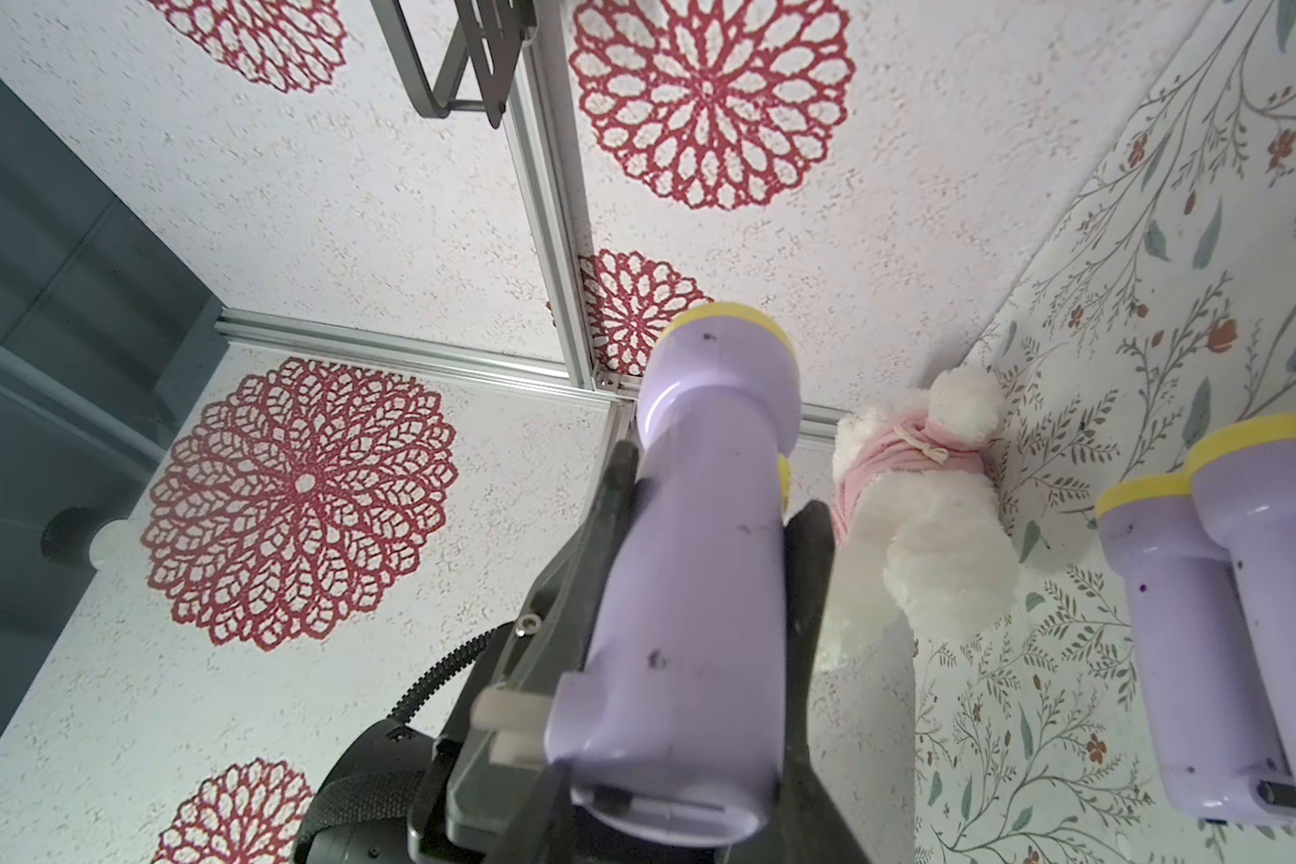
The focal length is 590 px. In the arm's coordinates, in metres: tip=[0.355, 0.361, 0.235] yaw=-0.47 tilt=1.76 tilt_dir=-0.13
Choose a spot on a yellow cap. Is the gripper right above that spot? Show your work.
Yellow cap: pixel (1283, 426)
Spot straight below the gripper: (679, 801)
Gap right in the image ≈ 0.157 m
Gap up in the image ≈ 0.029 m
Image right, in the arm's axes = (cos(yaw), sin(yaw)) = (cos(-0.47), sin(-0.47)) = (0.892, -0.453)
Image up, in the arm's axes = (-sin(yaw), cos(yaw)) = (0.453, 0.892)
Move = gap right × image right + gap up × image up = 0.157 × (0.892, -0.453) + 0.029 × (0.453, 0.892) = (0.153, -0.045) m
Target = tip + move = (0.355, 0.361) + (0.153, -0.045) = (0.508, 0.316) m
Length of the move = √(0.153² + (-0.045)²) = 0.159 m
Lined up (within 0.02 m)? 0.159 ≥ 0.02, so no
